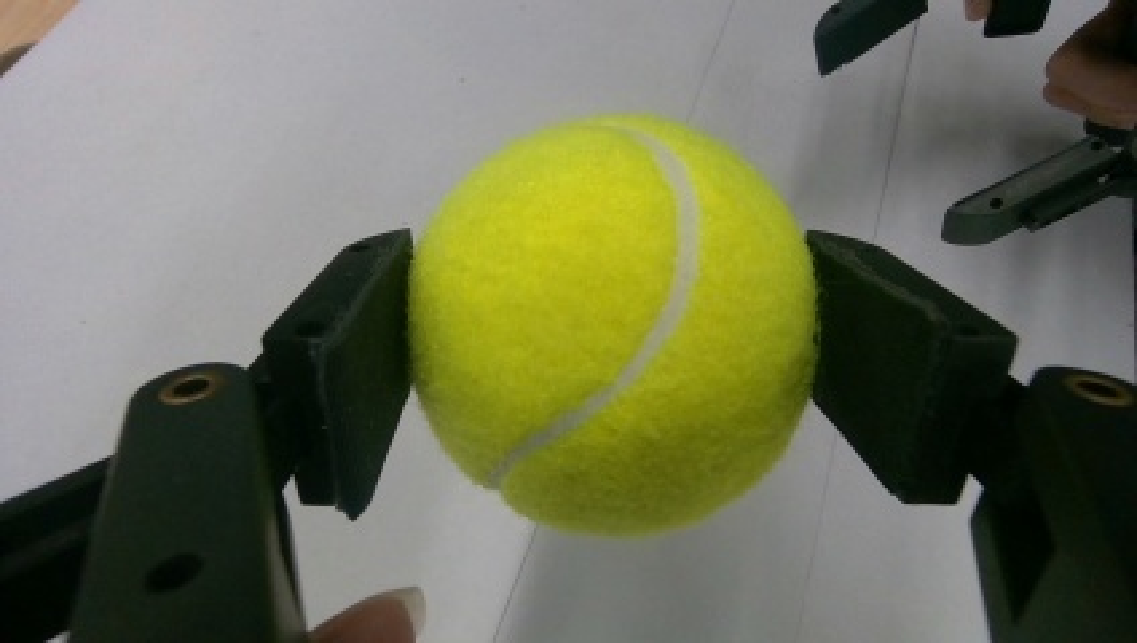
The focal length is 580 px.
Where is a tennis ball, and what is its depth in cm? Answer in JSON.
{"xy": [612, 298], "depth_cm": 8.1}
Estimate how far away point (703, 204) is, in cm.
8.5
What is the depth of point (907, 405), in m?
0.081
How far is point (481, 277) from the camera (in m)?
0.088
